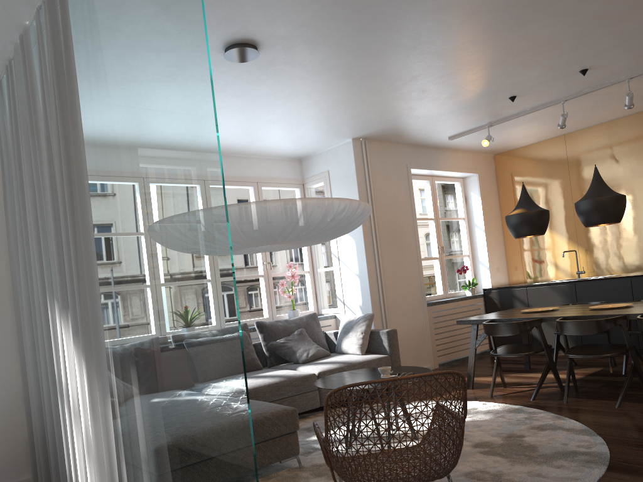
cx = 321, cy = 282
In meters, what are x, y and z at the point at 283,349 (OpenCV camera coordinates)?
(-0.38, 0.66, 5.53)

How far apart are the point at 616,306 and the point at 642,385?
2.84 ft

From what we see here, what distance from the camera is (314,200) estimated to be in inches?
121

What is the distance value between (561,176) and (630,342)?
372cm

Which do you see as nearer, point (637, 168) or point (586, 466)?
point (586, 466)

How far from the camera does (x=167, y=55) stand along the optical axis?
205cm

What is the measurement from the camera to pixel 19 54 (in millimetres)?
3264

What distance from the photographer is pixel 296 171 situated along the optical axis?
6.93 metres

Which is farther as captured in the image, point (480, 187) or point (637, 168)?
point (480, 187)

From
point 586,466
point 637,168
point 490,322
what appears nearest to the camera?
point 586,466

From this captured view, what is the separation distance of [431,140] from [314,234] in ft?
13.1

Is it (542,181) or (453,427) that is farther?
(542,181)

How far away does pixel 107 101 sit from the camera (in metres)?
2.54

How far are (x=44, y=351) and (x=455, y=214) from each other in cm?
5302

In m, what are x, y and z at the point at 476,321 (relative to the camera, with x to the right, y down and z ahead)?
(1.48, 0.37, 5.29)

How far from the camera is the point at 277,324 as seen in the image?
19.1ft

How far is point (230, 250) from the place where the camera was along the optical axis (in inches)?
71.9

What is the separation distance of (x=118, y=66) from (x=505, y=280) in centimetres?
669

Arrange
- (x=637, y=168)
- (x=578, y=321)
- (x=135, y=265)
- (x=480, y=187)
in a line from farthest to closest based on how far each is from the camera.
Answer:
(x=480, y=187), (x=637, y=168), (x=578, y=321), (x=135, y=265)

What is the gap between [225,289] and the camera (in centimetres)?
187

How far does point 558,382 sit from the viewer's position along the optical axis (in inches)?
190

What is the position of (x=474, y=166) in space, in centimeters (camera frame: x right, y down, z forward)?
(214, -163, 776)

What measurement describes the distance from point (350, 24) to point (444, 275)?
14.8 ft
